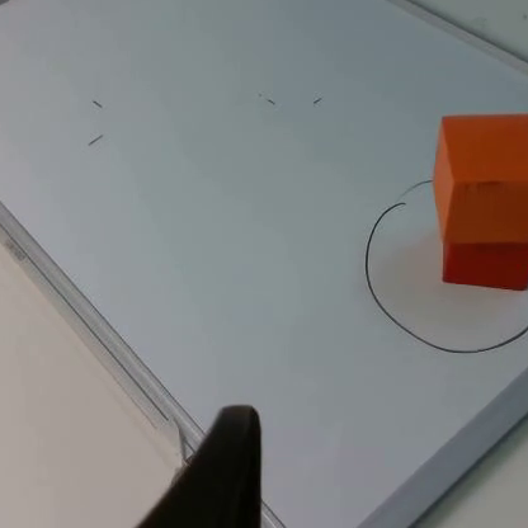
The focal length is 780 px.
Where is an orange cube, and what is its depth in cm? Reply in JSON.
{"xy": [491, 166], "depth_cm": 39.9}
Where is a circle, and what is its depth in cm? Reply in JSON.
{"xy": [466, 319], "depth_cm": 45.9}
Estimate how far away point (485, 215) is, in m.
0.41
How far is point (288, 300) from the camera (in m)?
0.48
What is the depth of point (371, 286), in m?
0.48
